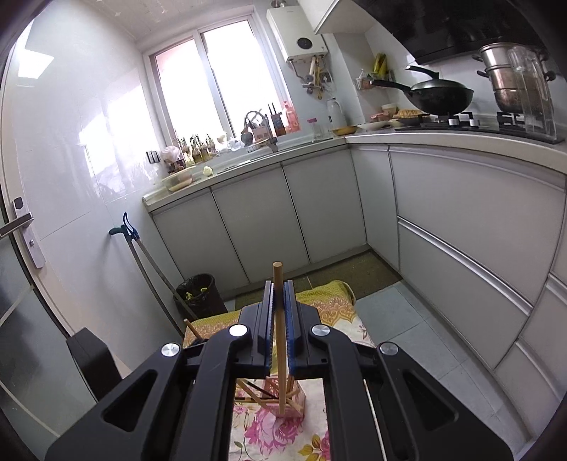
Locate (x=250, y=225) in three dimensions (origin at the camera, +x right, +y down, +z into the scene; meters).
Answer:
(-0.164, -0.053, 1.225)

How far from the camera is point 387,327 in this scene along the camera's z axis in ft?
2.77

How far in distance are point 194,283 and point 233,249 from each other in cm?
31.7

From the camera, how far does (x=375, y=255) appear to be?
136.8 centimetres

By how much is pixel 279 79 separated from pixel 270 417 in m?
2.02

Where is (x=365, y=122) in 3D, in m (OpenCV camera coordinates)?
(0.596, -0.778, 1.293)

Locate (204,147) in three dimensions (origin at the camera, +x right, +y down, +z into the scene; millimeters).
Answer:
(-601, -695, 1576)

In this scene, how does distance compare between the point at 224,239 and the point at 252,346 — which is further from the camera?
the point at 224,239

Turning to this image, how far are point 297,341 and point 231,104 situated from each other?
75.31 inches

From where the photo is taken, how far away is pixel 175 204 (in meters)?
1.12

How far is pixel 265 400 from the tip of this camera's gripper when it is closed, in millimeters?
382

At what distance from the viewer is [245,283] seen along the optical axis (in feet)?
4.49

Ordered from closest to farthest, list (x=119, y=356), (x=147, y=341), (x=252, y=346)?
1. (x=252, y=346)
2. (x=119, y=356)
3. (x=147, y=341)

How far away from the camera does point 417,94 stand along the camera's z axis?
1.937 ft

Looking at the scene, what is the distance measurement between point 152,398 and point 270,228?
1.21 m

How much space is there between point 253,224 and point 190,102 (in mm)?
1280

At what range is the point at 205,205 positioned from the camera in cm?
115.0

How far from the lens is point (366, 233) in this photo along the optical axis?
4.380ft

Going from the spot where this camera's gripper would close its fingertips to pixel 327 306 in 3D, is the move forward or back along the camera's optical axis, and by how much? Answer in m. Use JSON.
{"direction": "forward", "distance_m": 0.557}

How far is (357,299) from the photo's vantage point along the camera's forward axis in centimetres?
107.6

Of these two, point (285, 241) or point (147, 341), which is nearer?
point (147, 341)

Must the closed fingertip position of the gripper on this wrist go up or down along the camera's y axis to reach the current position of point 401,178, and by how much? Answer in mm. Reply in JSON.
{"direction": "up", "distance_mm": 262}

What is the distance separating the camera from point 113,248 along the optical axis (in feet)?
2.38

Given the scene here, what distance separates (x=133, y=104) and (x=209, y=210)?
1.05m

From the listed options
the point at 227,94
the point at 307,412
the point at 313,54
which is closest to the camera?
the point at 307,412

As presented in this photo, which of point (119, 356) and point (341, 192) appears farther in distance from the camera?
point (341, 192)

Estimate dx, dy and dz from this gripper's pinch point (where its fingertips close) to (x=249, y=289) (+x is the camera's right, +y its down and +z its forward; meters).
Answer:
(-0.196, 0.323, 1.258)
